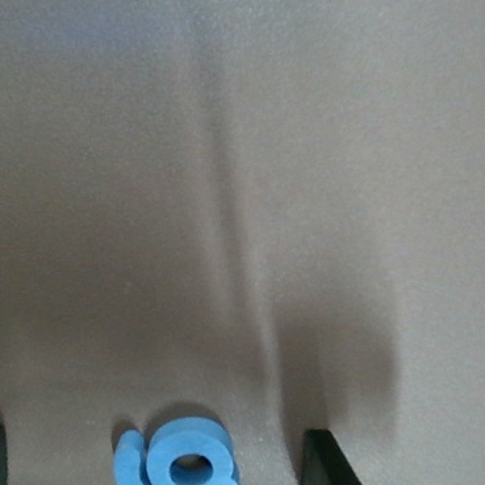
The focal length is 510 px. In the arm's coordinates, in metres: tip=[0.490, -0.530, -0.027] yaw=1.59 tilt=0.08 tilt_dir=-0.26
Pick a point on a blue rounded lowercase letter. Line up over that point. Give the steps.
Blue rounded lowercase letter: pixel (178, 467)
Spot straight below the gripper: (156, 454)
Error right in the picture ≈ 0.008 m
Error up in the picture ≈ 0.007 m, after correcting for the viewing angle (in raw pixels, the point is below the landing spot)
Picture right, in the arm's axes = (cos(yaw), sin(yaw)) = (cos(1.59), sin(1.59)) = (-0.019, 1.000)
Picture up, in the arm's axes = (-sin(yaw), cos(yaw)) = (-1.000, -0.019)
Move = error right × picture right + error up × picture up = 0.008 × (-0.019, 1.000) + 0.007 × (-1.000, -0.019) = (-0.007, 0.008) m
Goal = tip + move = (0.490, -0.530) + (-0.007, 0.008) = (0.483, -0.522) m
Distance to move = √((-0.007)² + 0.008²) = 0.011 m
Lined up already (within 0.02 m)? 0.011 < 0.02, so yes
